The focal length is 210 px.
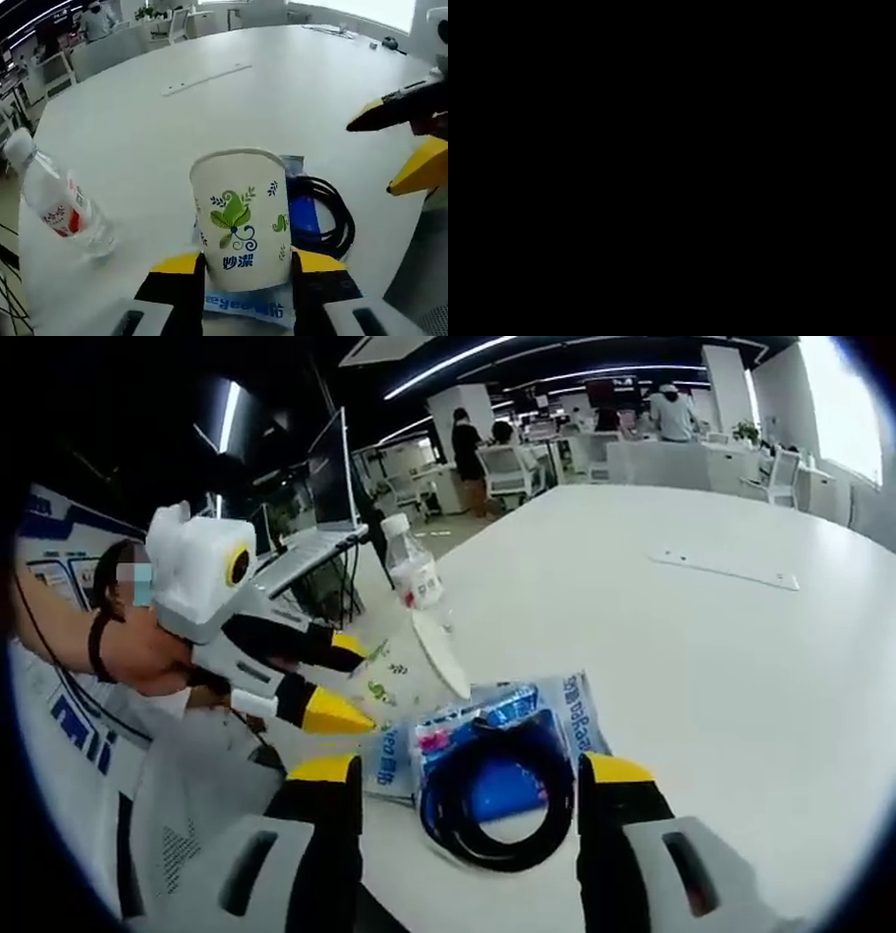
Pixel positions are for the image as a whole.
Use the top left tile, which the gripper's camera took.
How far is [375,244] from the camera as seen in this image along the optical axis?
187 millimetres

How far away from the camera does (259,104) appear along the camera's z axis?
412 mm

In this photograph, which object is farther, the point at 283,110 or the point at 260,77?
the point at 260,77

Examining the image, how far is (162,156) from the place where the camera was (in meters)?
0.33

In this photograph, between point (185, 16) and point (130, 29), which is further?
point (185, 16)

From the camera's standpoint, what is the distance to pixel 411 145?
0.29 metres

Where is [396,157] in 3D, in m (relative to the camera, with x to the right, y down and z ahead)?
(0.304, -0.017, 0.275)

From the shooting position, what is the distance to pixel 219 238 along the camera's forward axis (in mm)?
104

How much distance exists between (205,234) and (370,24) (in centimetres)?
257.8

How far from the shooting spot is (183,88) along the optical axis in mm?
500

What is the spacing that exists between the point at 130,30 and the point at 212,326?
1.27 metres

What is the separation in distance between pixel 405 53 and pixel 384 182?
66.42 inches

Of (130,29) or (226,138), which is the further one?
(130,29)

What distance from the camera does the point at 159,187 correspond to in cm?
28.4

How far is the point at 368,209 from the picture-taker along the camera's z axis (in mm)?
221

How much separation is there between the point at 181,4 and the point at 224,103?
17.193 ft

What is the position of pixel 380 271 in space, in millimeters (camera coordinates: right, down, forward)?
(172, 121, 163)
